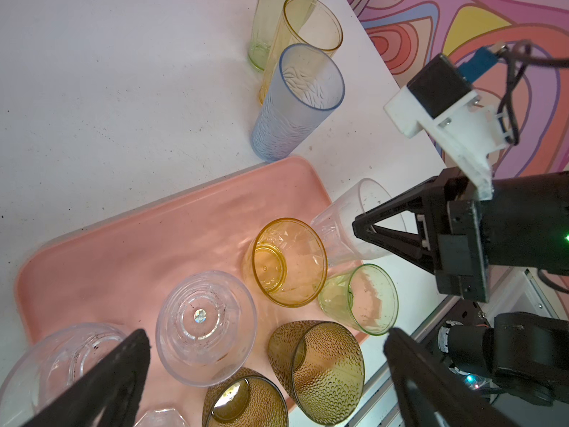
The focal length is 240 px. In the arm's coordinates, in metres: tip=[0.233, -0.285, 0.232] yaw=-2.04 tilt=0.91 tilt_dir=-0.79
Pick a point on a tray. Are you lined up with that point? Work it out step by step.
Tray: pixel (104, 276)
Where the gripper would land, going straight down: (199, 320)
Offset right in the picture ≈ -0.103 m
Offset up in the picture ≈ 0.042 m
Picture right, in the arm's axes = (cos(yaw), sin(yaw)) = (cos(-2.04), sin(-2.04)) = (-0.452, -0.892)
Picture up, in the arm's axes = (-sin(yaw), cos(yaw)) = (0.892, -0.452)
Move = offset right × picture right + offset up × picture up = -0.103 × (-0.452, -0.892) + 0.042 × (0.892, -0.452) = (0.084, 0.073) m
New position = tip + move = (0.233, -0.285) + (0.084, 0.073) = (0.317, -0.212) m
Length of the move = √(0.084² + 0.073²) = 0.111 m
Lined up (within 0.02 m)? 0.111 ≥ 0.02, so no
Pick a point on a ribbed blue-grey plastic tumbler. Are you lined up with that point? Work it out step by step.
Ribbed blue-grey plastic tumbler: pixel (307, 86)
Where the gripper would land, going straight down: (199, 320)
Offset right in the picture ≈ 0.101 m
Offset up in the picture ≈ 0.265 m
Picture right, in the arm's axes = (cos(yaw), sin(yaw)) = (cos(-2.04), sin(-2.04)) = (-0.452, -0.892)
Picture up, in the arm's axes = (-sin(yaw), cos(yaw)) = (0.892, -0.452)
Move = offset right × picture right + offset up × picture up = 0.101 × (-0.452, -0.892) + 0.265 × (0.892, -0.452) = (0.191, -0.210) m
New position = tip + move = (0.233, -0.285) + (0.191, -0.210) = (0.424, -0.495) m
Length of the move = √(0.191² + (-0.210)²) = 0.284 m
Lined up (within 0.02 m)? 0.284 ≥ 0.02, so no
